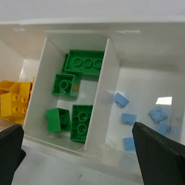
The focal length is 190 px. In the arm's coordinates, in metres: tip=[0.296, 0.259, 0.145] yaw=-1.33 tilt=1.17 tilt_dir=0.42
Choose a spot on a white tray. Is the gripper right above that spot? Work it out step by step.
White tray: at (83, 21)
Where the gripper would land: (116, 138)
Error right in the picture ≈ -0.004 m
Error up in the picture ≈ 0.111 m
Picture right, in the arm's axes = (cos(yaw), sin(yaw)) = (cos(-1.33), sin(-1.33)) = (0.238, -0.971)
Picture up, in the arm's axes = (-sin(yaw), cos(yaw)) = (0.971, 0.238)
Move = error right × picture right + error up × picture up = -0.004 × (0.238, -0.971) + 0.111 × (0.971, 0.238) = (0.107, 0.030) m
New position = tip + move = (0.296, 0.259) + (0.107, 0.030) = (0.403, 0.289) m
Length of the move = √(0.107² + 0.030²) = 0.111 m
Lined up (within 0.02 m)? 0.111 ≥ 0.02, so no
